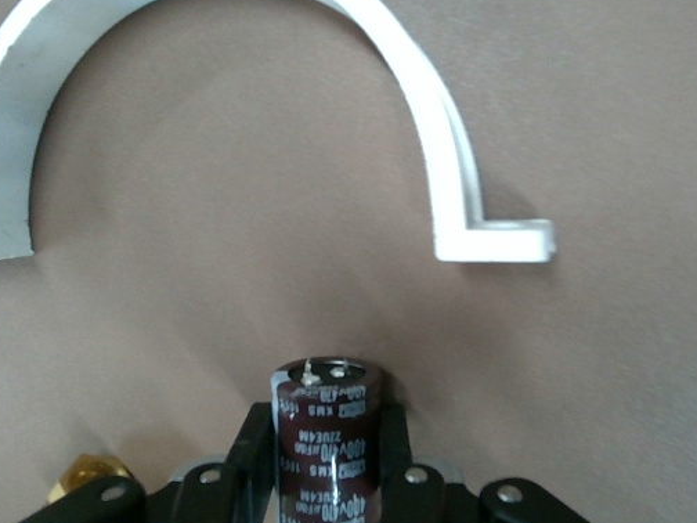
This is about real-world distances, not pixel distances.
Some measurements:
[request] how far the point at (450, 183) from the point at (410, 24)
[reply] roughly 5.2 cm
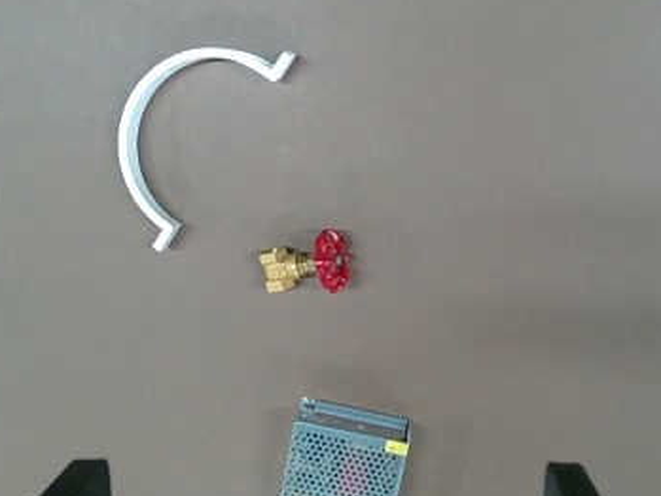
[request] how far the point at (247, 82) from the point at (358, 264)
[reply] roughly 18.0 cm
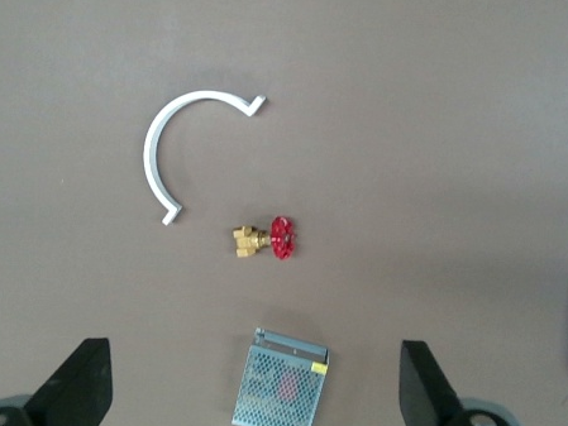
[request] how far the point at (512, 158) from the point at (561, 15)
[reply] roughly 17.3 cm
